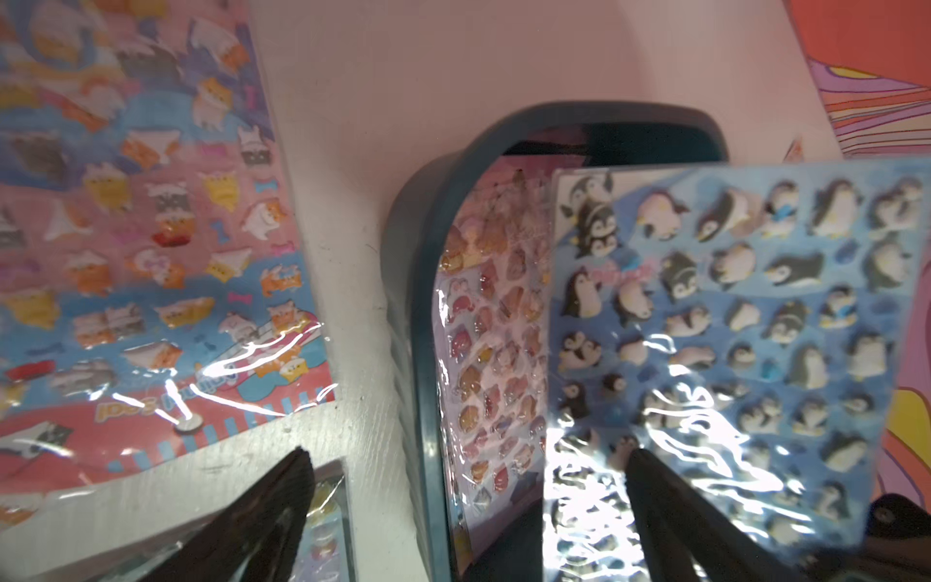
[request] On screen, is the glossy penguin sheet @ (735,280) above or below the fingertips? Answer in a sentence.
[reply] The glossy penguin sheet @ (735,280) appears above the fingertips in the frame.
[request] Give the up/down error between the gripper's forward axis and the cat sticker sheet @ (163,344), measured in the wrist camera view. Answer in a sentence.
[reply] Jog 0.025 meters up.
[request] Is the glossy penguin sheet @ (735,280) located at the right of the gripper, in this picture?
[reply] yes
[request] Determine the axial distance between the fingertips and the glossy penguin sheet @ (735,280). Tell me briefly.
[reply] Around 0.015 meters forward.
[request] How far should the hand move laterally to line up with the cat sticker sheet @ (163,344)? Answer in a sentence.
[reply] It's 0.099 meters to the left.
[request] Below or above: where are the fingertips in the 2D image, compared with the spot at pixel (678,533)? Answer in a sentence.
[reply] The fingertips appear above the spot at pixel (678,533) in the 2D image.
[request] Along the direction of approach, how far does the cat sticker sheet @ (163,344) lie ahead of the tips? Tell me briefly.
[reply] Something like 0.024 meters.
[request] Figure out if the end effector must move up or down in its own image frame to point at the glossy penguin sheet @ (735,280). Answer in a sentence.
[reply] Move the hand up.
